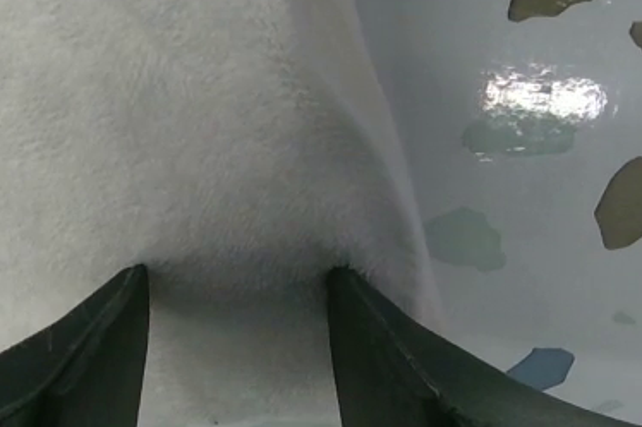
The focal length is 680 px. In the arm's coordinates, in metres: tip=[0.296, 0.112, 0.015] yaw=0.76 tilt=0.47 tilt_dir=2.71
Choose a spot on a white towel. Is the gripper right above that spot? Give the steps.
White towel: pixel (21, 40)
Going straight down, the gripper lands at: (237, 285)
Gap right in the picture ~ -0.043 m
Gap up in the picture ~ 0.052 m
Picture right, in the arm's axes = (cos(yaw), sin(yaw)) = (cos(0.76), sin(0.76)) = (0.725, 0.689)
Picture up, in the arm's axes = (-sin(yaw), cos(yaw)) = (-0.689, 0.725)
Move = gap right * picture right + gap up * picture up = -0.043 * (0.725, 0.689) + 0.052 * (-0.689, 0.725) = (-0.067, 0.008) m
Target = tip + move = (0.296, 0.112) + (-0.067, 0.008) = (0.229, 0.120) m
Length of the move = sqrt((-0.067)**2 + 0.008**2) = 0.067 m
Lined up (within 0.02 m)? 0.067 >= 0.02, so no
